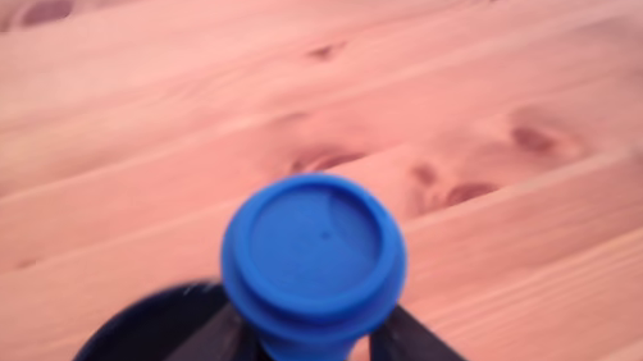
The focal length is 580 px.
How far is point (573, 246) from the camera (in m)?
0.28
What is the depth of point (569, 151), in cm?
32.1
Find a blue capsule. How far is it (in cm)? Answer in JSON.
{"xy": [315, 264], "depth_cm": 10.8}
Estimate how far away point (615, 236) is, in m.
0.29
